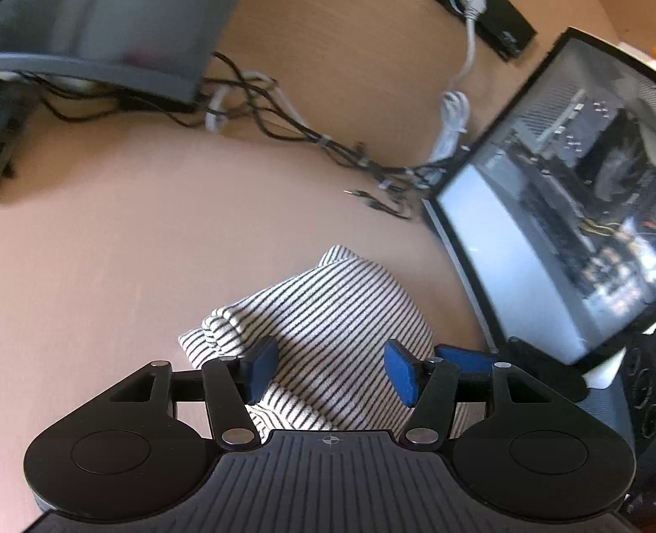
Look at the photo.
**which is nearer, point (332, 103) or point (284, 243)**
point (284, 243)

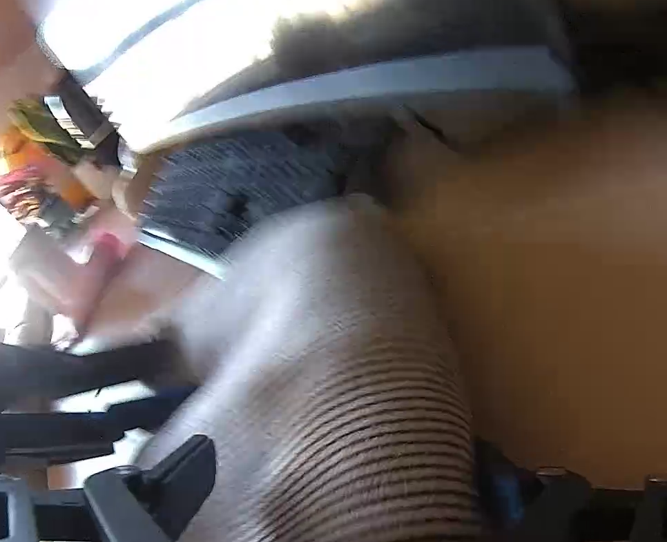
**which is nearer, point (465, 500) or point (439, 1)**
point (465, 500)

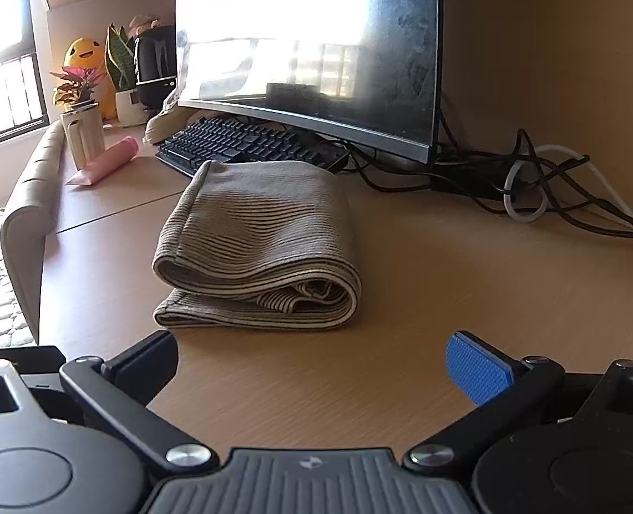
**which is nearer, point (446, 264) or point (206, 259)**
point (206, 259)

